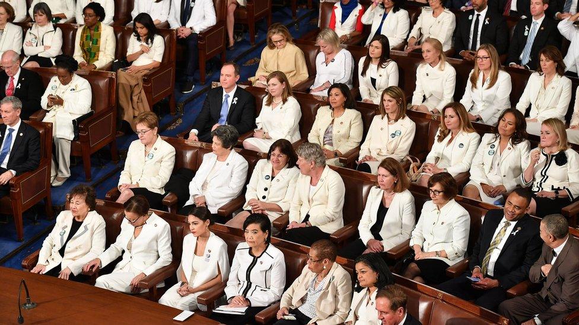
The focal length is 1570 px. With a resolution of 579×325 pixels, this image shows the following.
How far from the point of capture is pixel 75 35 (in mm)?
15117

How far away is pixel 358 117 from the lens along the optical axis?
1177 cm

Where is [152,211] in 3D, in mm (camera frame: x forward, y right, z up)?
(10047, -876, -315)

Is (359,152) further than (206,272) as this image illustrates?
Yes

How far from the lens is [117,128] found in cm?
1392

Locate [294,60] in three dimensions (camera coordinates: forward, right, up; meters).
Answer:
(13.61, 0.04, 0.89)

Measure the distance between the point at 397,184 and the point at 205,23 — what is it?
5.87 metres

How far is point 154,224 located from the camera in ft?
32.5

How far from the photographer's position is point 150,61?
14.3 meters

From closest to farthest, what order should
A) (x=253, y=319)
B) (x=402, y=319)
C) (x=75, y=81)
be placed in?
1. (x=402, y=319)
2. (x=253, y=319)
3. (x=75, y=81)

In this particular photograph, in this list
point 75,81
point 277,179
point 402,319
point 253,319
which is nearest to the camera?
point 402,319

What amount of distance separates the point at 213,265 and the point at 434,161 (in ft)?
7.78

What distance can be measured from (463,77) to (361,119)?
1288 millimetres

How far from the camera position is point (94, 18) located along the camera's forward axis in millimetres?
14656

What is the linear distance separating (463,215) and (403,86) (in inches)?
158

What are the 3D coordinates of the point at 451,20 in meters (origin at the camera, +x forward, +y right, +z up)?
(13.64, 1.41, 1.24)

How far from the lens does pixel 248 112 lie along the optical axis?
41.1 feet

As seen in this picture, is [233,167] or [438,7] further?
[438,7]

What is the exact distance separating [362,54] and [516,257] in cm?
483

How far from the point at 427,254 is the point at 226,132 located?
2.19m

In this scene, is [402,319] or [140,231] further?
[140,231]

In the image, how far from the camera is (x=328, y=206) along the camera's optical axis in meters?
10.2

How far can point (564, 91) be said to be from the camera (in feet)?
37.7
